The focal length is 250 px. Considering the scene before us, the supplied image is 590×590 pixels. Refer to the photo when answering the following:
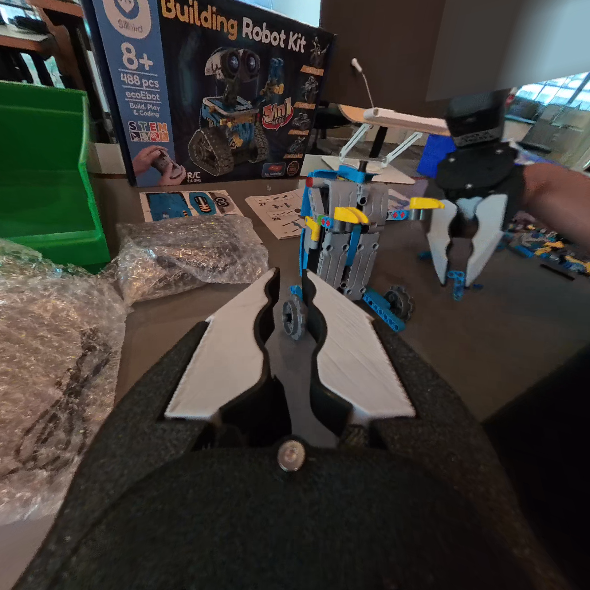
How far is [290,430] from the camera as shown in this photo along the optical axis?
171 millimetres

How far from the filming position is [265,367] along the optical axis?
2.98 inches

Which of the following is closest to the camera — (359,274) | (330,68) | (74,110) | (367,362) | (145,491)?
(145,491)

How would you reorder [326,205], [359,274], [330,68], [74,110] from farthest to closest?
[330,68], [74,110], [359,274], [326,205]

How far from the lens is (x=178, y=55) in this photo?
30.3cm

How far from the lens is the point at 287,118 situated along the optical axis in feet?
1.43

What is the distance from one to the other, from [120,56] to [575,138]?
6.88 metres

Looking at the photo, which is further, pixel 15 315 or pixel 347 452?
pixel 15 315

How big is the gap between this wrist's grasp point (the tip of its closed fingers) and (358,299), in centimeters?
13.1

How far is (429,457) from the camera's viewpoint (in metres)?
0.06

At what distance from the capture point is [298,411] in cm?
18.1

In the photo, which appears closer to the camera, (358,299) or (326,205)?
(326,205)

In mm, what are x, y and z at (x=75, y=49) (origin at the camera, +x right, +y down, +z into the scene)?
(-1168, -1309, 1318)

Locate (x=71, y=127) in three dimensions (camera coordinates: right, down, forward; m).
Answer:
(-0.312, -0.234, 0.345)

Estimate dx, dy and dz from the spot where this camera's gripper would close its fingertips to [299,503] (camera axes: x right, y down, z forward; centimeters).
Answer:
(0.1, 5.2, -10.8)

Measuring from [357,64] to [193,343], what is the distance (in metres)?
0.59

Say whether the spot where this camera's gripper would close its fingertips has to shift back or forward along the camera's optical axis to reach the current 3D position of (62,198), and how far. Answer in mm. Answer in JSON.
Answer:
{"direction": "forward", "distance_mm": 171}

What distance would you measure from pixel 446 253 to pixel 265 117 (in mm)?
359

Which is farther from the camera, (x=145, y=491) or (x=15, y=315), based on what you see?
(x=15, y=315)

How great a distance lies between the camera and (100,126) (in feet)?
5.29

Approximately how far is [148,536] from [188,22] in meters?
0.45

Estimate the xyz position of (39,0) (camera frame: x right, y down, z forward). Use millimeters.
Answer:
(-976, -1124, 944)

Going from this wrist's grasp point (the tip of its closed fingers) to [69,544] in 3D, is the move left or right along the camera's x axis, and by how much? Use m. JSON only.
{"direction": "left", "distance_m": 0.039}

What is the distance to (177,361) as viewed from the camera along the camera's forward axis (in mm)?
78

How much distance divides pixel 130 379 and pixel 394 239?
1.283 feet

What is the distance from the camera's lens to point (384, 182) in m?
0.62

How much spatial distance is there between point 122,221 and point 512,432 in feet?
1.46
